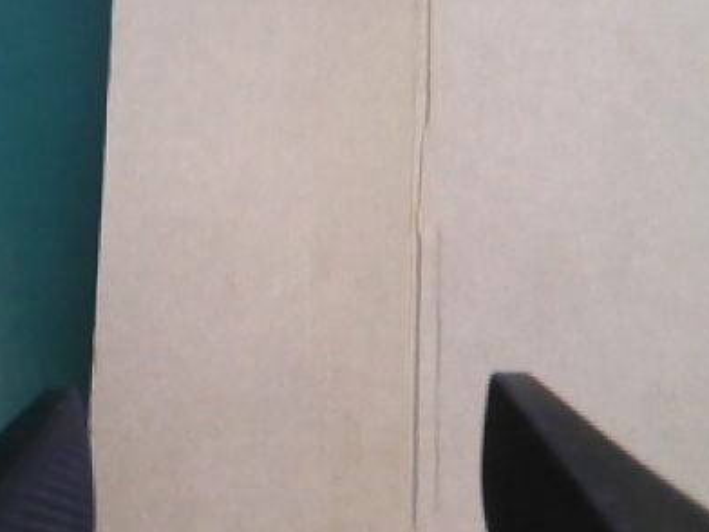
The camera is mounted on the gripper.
Say whether the spot at (60, 482) sits closer to the lens than the spot at (263, 301) does. Format: JSON
Answer: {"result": true}
How far is the spot at (228, 523) from where the picture was taken in millimeters? Format: JSON
Answer: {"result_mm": 270}
What's the distance from my viewpoint to the spot at (26, 198) in millimeters? Format: JSON
Answer: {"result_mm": 264}
